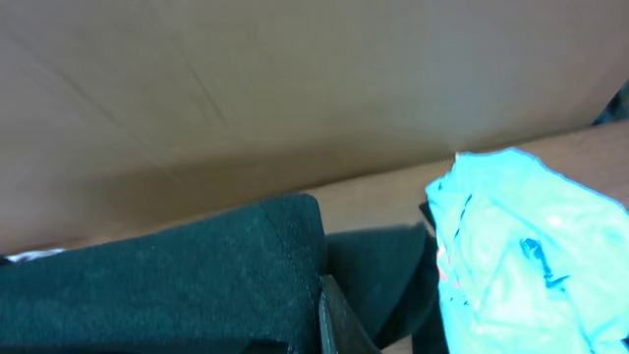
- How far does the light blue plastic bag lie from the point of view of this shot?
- Approx. 0.45 m
